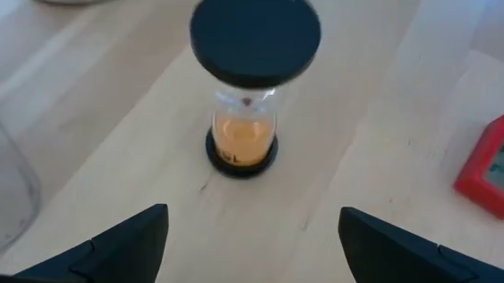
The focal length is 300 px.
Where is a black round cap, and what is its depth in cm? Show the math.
Pixel: (255, 35)
Edges: (192, 44), (318, 44)
Size in pixels = 318 - 192 = 126 px
Actual size ~ 4.3 cm
Depth = focal length * actual size / size in pixels = 300 * 4.3 / 126 = 10.2 cm
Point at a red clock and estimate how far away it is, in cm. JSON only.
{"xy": [483, 182], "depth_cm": 17.2}
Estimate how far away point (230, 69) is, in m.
0.095
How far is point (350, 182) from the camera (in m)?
0.185
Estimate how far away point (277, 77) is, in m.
0.095
